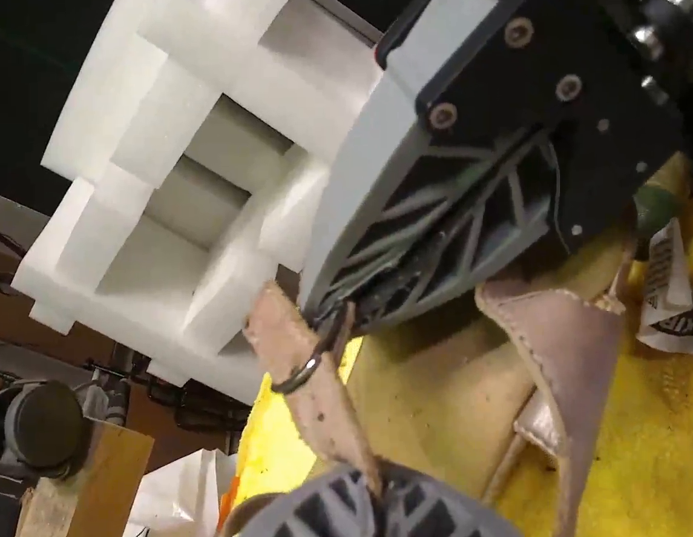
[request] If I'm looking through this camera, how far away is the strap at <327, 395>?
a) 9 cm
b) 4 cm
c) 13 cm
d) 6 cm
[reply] c
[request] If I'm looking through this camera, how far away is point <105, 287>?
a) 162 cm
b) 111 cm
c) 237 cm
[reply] b
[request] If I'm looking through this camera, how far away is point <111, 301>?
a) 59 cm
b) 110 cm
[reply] b
